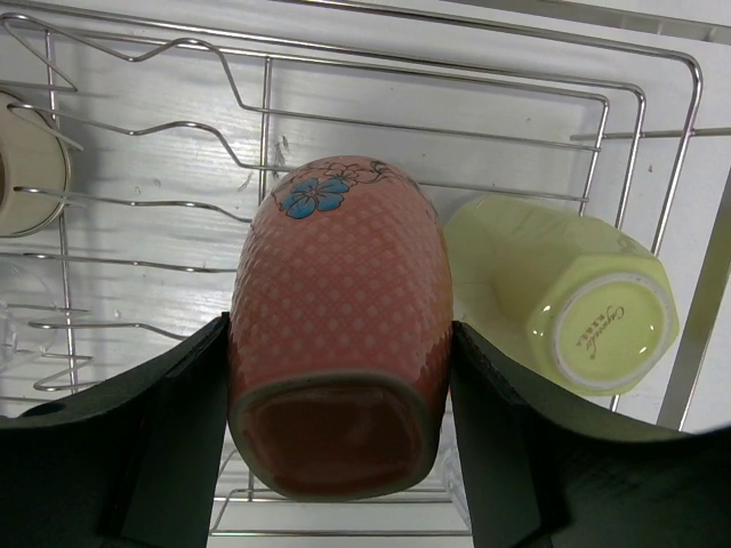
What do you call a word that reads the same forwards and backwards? A word like that is called a palindrome.
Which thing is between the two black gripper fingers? The pink one with a blue flower
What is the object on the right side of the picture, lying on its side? It is a pale yellow-green mug.
camera to the pale yellow-green mug @ <548, 290> distance pls
Roughly is fine. Tell me briefly. About 0.16 meters from the camera.
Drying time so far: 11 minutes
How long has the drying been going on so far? It has been going on for 11 minutes.
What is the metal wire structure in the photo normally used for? Drying washed dishes
How far off is the dish rack @ <636, 135> from whoever took this picture? Roughly is fine. Tell me briefly. It's about 0.26 meters away.
